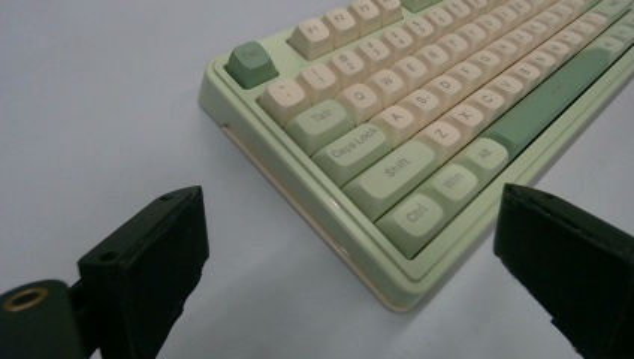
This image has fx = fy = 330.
**Question:** What's the 3D distance the surface at <223, 20> to the surface at <293, 133>, in cm? Roughly is fine. Answer in JSON.
**Answer:** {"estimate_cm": 15}

**Question:** The surface at <142, 295> is how far from the camera, in cm? Roughly is fine. Answer in JSON.
**Answer:** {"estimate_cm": 6}

**Question:** The surface at <506, 319>: less than 30 centimetres from camera? Answer in JSON.
**Answer:** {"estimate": true}

**Question:** Kindly provide the distance between the surface at <30, 100> and the surface at <506, 319>. Use cm. Roughly is fine. Answer in JSON.
**Answer:** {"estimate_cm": 26}

